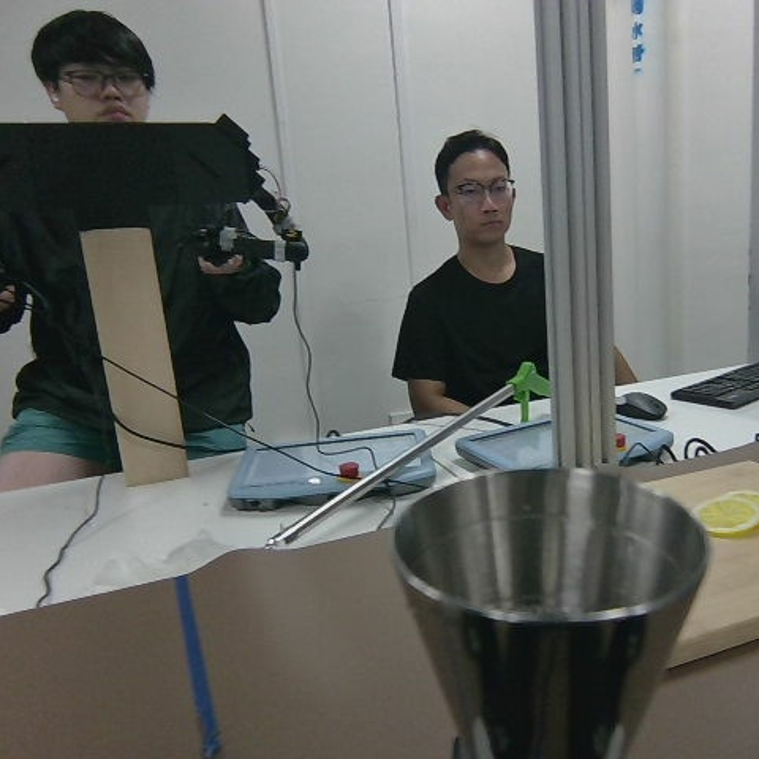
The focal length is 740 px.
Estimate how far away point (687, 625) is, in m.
0.472
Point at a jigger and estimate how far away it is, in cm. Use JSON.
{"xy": [551, 581], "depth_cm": 14.1}
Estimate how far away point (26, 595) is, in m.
0.819
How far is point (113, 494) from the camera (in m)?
1.131
